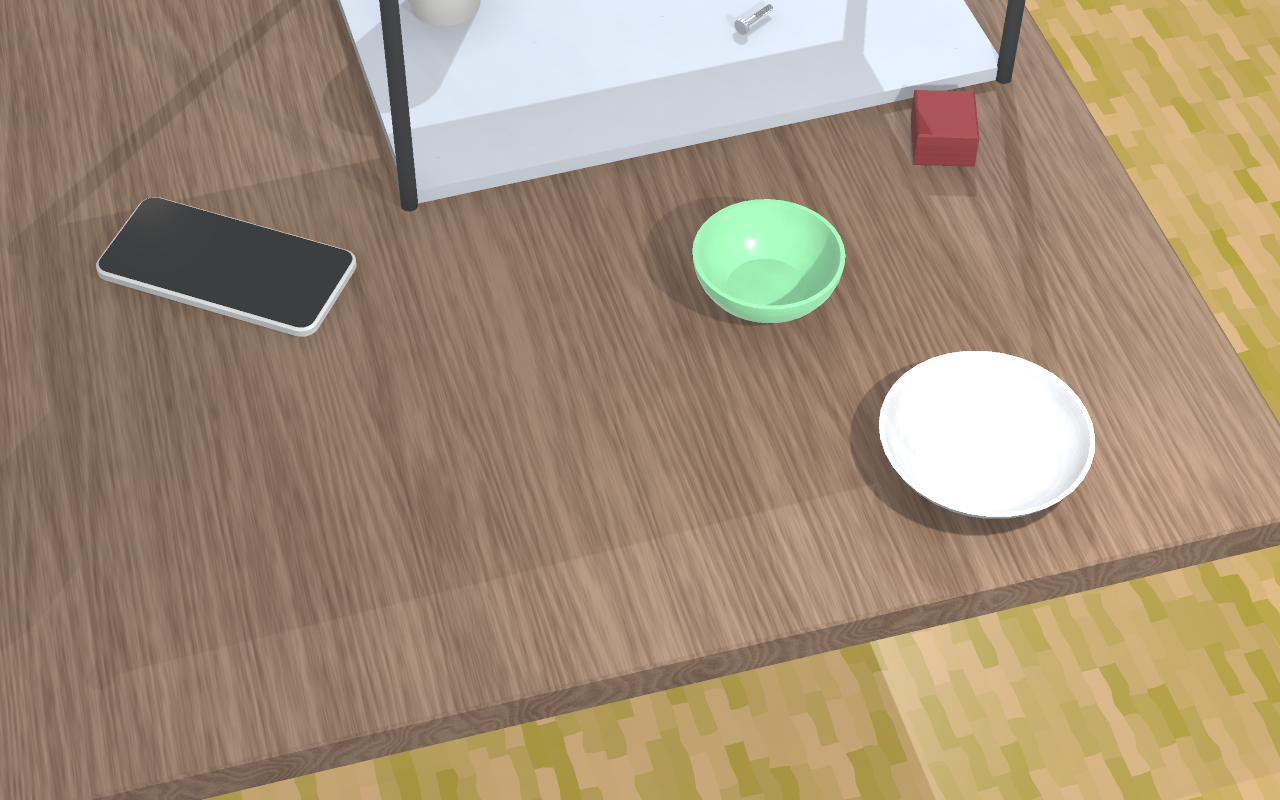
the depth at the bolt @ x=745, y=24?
About 1.59 metres.
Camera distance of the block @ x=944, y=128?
1.51 metres or so.
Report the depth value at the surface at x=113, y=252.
1.45 metres.
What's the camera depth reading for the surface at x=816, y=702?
Its depth is about 1.95 metres.
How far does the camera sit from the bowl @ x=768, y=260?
That's 1.46 metres.
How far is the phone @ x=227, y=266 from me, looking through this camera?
Looks like 1.45 metres.
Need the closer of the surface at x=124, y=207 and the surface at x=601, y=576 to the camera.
The nearer one is the surface at x=601, y=576.
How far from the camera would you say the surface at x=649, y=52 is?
About 1.58 metres.
